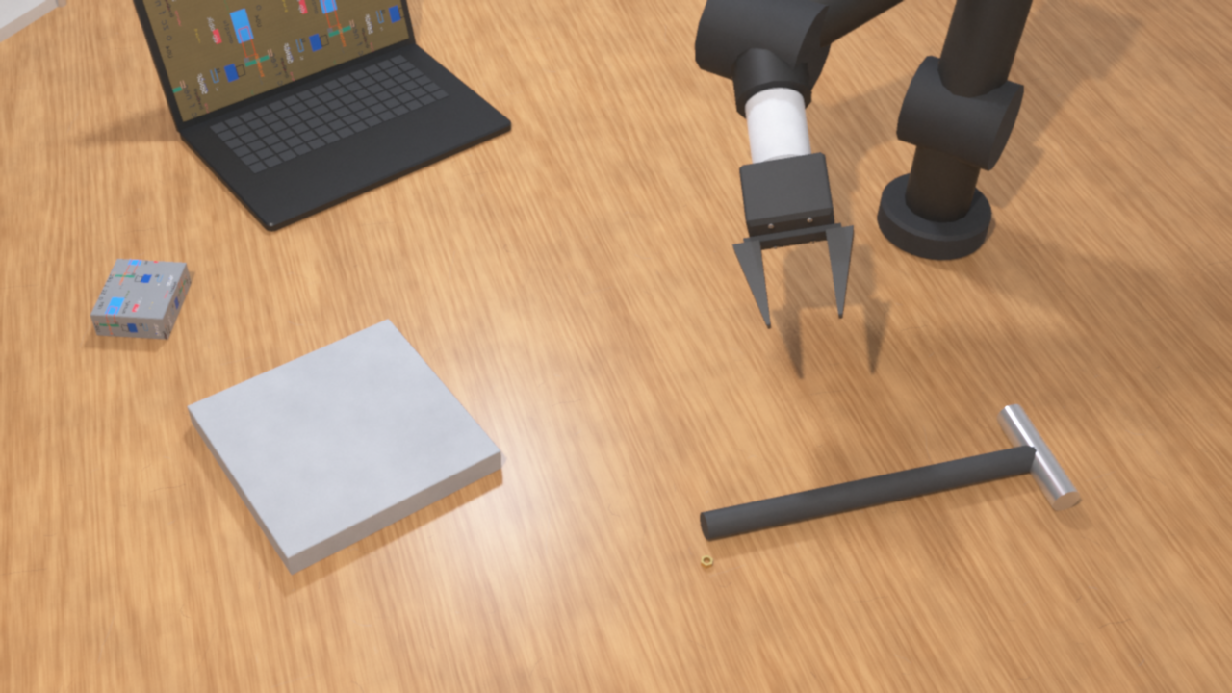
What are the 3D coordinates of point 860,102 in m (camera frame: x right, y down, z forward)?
(0.307, -0.306, 1.676)

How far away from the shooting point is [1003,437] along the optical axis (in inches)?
50.51

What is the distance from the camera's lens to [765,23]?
1213 mm

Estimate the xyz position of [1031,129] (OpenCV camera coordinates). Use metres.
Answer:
(0.511, -0.267, 1.646)

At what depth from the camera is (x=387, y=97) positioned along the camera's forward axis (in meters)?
1.629

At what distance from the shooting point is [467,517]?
1.195m

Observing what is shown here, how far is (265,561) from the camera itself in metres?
1.154

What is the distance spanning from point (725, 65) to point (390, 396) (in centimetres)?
44.1

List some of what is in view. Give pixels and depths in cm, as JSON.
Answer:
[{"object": "laptop", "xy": [308, 98], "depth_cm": 162.3}, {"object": "hammer", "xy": [909, 483], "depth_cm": 120.9}]

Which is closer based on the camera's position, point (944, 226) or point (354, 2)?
point (944, 226)

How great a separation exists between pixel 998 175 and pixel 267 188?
0.846 metres

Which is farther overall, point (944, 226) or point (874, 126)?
point (874, 126)

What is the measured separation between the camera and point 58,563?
114.6 centimetres

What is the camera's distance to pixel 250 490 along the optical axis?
3.862ft

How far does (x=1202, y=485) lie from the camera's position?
1248mm

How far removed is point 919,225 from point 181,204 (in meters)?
0.816

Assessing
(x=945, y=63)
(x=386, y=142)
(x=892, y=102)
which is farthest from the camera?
(x=892, y=102)

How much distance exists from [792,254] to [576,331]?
267 millimetres
